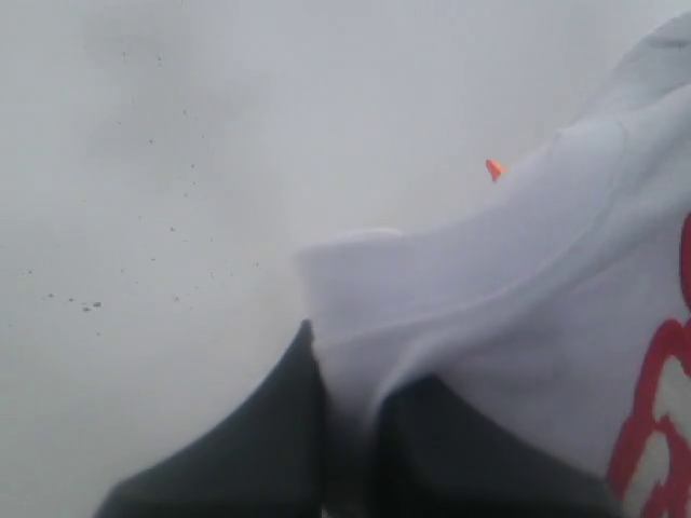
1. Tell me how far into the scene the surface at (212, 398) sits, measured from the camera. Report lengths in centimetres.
Its depth is about 59.2 cm.
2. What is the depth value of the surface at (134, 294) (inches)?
The depth is 19.9 in.
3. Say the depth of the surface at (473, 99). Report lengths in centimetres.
66.0 cm, roughly.
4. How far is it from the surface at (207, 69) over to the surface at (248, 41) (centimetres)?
That's roughly 4.6 cm.
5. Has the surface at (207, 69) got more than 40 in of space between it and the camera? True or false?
false
